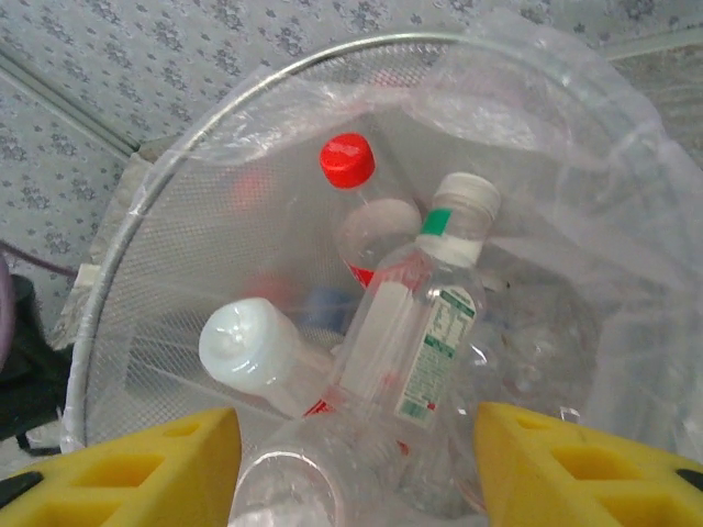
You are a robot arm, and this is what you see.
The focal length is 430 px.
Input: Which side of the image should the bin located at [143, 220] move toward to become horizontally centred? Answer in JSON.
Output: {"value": "right"}
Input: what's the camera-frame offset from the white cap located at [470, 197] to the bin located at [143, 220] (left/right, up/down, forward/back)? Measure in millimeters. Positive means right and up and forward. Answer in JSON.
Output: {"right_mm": -190, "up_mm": -15, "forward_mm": -14}
